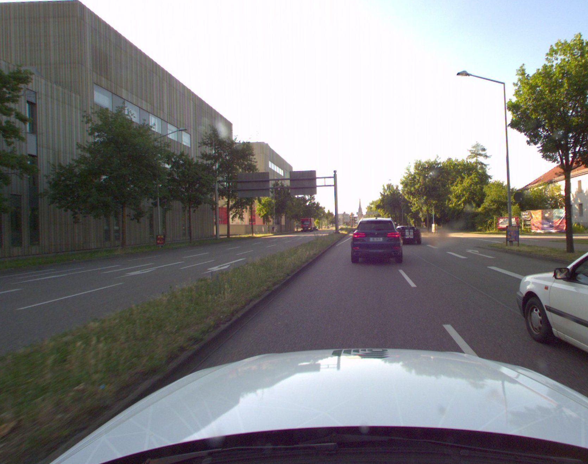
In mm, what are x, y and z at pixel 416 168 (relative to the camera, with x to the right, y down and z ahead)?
(15823, -7978, 41135)

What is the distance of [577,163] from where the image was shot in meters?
12.1

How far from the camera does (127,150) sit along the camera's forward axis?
81.4 feet

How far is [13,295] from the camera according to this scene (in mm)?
10098

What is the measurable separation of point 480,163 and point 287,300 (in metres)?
67.4

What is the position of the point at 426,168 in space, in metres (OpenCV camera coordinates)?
(17.02, -8.03, 40.76)

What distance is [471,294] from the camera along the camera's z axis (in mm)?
6597

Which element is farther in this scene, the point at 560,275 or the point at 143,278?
the point at 143,278

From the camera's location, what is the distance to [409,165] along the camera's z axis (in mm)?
41260

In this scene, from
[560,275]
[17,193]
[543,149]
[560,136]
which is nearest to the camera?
[560,275]

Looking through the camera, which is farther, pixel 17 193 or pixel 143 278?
pixel 17 193

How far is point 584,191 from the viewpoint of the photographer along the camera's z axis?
4258cm

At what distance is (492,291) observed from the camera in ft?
22.0

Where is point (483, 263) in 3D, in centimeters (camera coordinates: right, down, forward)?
(688, 116, 1130)

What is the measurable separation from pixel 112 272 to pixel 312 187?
29758mm

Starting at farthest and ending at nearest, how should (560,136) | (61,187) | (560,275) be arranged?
(61,187) → (560,136) → (560,275)

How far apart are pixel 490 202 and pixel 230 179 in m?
34.9

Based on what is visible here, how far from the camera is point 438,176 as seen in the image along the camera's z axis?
3958 cm

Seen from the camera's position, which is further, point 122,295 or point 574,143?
point 574,143

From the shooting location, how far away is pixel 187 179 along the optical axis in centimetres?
3505

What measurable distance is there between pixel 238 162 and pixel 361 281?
4208 centimetres

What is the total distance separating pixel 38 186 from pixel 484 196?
169ft

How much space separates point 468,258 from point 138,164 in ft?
73.6
